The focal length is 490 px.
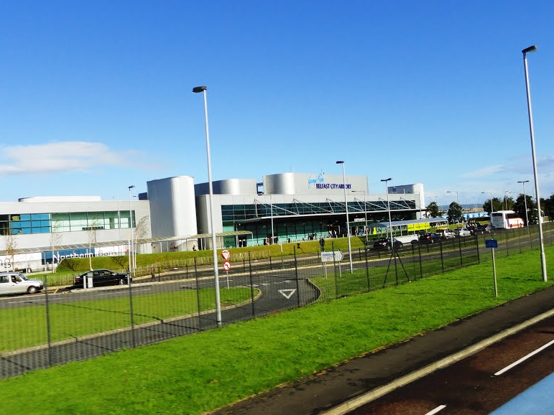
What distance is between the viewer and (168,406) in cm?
986

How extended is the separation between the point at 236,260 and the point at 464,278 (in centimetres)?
3426

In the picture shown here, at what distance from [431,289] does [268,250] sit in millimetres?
39646

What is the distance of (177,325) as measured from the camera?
1832 cm

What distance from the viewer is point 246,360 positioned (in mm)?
12989

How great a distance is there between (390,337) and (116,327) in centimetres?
1006

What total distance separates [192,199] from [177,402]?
6323 cm

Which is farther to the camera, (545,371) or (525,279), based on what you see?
(525,279)

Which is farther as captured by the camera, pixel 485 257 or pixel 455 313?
pixel 485 257

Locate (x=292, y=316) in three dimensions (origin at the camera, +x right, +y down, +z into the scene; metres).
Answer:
(0.58, 4.15, 18.64)

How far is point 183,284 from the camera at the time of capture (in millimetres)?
34348

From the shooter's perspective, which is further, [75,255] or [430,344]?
[75,255]

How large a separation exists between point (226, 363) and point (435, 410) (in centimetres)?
542

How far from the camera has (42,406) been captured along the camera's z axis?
9.88 meters

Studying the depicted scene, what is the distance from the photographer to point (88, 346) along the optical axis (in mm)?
15711

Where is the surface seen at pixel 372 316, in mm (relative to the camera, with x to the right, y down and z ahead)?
(3414, 3940, 17826)

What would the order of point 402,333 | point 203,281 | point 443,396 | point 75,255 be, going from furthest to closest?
1. point 75,255
2. point 203,281
3. point 402,333
4. point 443,396

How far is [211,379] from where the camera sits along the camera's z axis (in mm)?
11470

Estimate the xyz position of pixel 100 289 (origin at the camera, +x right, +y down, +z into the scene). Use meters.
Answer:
(-12.87, 6.02, 35.29)

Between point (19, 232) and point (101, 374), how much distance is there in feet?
186

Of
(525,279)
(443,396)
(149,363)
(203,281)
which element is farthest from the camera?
(203,281)

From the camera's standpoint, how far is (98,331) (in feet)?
58.6

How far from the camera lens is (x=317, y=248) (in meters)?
64.9
